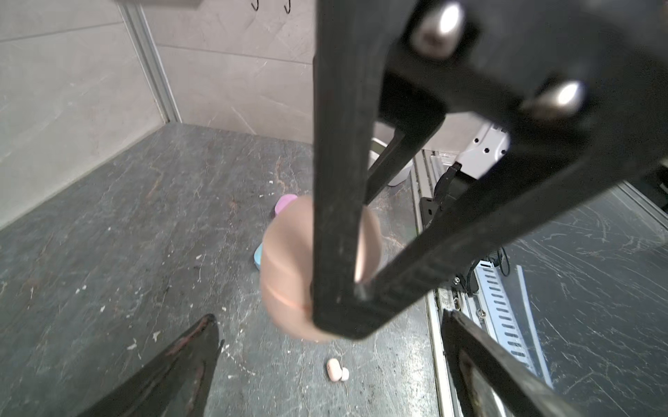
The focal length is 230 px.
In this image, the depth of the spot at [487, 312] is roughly 346 mm.
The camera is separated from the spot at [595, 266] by 420 mm.
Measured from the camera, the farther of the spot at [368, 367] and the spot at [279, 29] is the spot at [279, 29].
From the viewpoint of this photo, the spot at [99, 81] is 532 mm away.
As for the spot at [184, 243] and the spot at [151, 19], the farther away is the spot at [151, 19].
